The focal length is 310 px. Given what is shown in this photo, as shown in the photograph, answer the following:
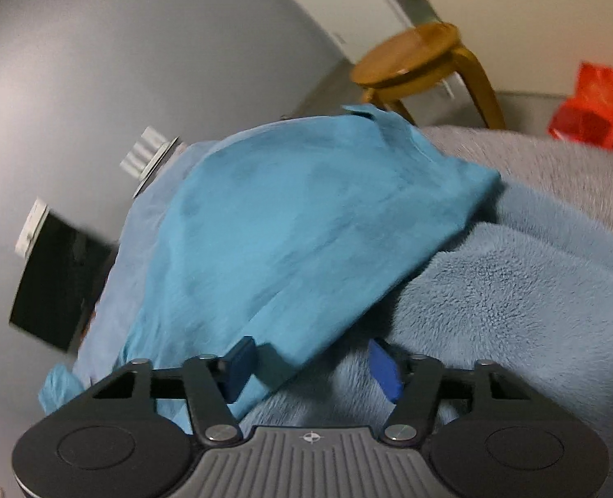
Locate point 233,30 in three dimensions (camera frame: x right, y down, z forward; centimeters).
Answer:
(-59.1, -177.5, 195.0)

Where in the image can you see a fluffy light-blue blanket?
[515, 295]

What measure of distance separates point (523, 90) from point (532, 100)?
8.7 cm

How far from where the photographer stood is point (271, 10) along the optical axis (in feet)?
6.690

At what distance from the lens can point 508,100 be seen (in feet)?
4.126

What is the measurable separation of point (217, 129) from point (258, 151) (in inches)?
82.06

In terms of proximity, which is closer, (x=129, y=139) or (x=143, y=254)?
(x=143, y=254)

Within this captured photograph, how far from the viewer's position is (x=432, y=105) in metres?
1.585

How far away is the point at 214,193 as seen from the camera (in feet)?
1.040

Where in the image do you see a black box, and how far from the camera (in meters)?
(58, 287), 1.530 meters

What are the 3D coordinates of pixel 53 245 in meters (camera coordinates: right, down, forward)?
(-1.640, -0.057, 1.474)

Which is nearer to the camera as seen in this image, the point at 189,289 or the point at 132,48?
the point at 189,289

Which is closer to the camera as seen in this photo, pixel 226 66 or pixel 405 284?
pixel 405 284

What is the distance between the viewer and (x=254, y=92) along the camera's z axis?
7.266ft

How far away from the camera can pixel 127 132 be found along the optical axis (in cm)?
177.6

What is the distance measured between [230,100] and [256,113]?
9.80 inches

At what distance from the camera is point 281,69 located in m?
2.277

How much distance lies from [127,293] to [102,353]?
188mm

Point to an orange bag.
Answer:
[592,106]

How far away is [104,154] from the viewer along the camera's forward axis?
172.4 centimetres

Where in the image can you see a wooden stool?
(424, 62)
